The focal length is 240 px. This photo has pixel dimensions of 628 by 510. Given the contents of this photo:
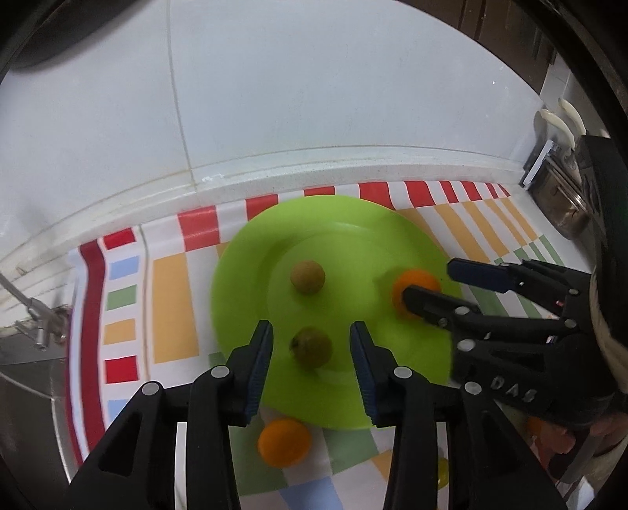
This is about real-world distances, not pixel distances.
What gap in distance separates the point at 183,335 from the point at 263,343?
115mm

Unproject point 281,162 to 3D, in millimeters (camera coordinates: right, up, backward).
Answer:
(-31, 109, -236)

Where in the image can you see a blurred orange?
[412,280]

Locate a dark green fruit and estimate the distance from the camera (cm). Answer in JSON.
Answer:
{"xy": [311, 347], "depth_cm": 15.1}

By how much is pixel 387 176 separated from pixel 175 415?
1.032ft

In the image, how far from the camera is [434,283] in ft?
0.59

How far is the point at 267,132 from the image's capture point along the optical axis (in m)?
0.20

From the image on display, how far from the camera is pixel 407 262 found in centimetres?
22.3

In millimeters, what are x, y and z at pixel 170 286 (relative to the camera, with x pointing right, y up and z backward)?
(-131, -19, -196)

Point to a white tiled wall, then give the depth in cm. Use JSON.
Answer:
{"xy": [314, 97], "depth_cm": 18.7}

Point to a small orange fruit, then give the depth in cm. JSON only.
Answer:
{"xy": [284, 441], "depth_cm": 11.4}

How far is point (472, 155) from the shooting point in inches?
12.59

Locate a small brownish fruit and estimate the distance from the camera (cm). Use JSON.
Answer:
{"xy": [307, 276], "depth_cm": 18.6}

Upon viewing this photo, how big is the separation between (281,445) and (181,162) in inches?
9.65

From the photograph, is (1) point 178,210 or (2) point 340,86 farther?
(1) point 178,210

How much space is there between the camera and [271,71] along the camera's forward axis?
15.4cm

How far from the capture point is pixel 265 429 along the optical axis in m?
0.12

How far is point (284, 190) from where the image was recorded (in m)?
0.25

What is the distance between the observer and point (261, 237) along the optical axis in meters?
0.21

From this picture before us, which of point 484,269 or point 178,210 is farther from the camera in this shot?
point 178,210

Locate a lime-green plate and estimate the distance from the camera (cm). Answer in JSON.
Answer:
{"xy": [353, 243], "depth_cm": 23.4}

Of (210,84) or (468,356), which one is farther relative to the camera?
(210,84)

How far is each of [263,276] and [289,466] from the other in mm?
153
